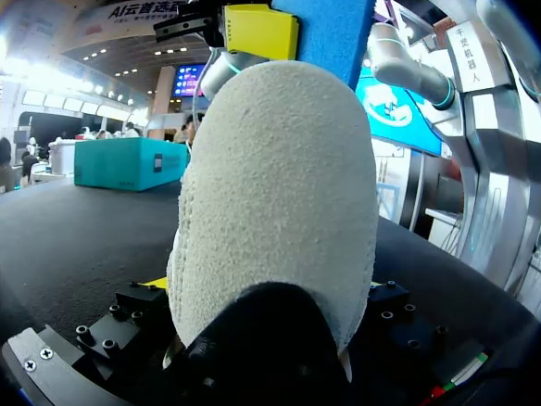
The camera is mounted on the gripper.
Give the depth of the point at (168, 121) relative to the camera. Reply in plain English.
From the lens, the point at (168, 121) is about 527.4 cm away.
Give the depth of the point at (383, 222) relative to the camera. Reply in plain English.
From the lens, the point at (383, 222) is about 40.7 cm away.
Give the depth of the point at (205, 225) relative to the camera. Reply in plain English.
From the lens, the point at (205, 225) is about 5.0 cm away.
